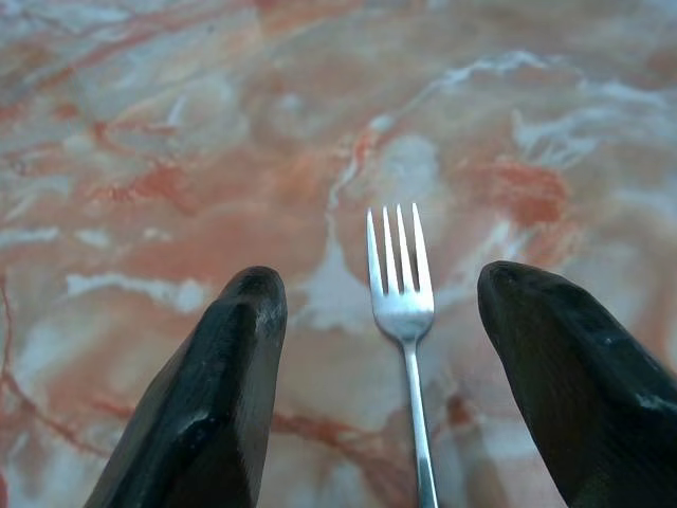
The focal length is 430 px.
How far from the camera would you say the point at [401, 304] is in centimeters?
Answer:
16.5
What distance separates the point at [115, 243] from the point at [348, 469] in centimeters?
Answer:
15.9
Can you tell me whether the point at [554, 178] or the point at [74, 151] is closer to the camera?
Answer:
point at [554, 178]
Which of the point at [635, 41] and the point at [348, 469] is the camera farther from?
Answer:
point at [635, 41]
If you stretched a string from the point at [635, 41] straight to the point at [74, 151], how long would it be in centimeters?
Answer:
35.1
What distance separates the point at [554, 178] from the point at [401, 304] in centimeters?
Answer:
9.9
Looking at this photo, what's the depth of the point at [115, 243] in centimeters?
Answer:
21.7
